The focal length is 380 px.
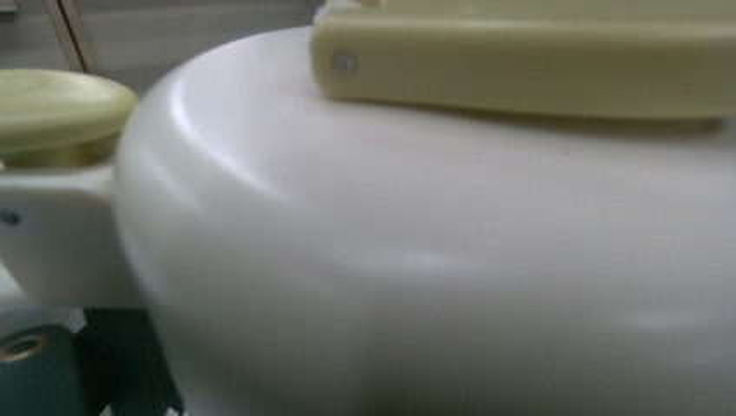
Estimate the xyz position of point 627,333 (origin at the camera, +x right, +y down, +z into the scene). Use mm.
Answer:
(25, 12, 36)

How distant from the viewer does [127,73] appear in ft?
3.791

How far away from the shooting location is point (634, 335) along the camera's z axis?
1.41 inches

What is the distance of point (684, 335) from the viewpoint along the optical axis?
0.116ft

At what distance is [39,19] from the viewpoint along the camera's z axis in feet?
3.187

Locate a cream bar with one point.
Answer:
[523, 59]

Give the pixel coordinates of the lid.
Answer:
(434, 260)

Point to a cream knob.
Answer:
[54,108]

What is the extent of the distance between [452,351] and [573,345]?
1.2 cm

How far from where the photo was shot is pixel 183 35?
46.97 inches

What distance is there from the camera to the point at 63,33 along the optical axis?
1.015 m

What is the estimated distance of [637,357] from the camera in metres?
0.036

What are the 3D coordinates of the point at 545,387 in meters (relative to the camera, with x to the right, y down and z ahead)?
(0.017, 0.018, 0.037)

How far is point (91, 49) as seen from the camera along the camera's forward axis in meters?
1.071
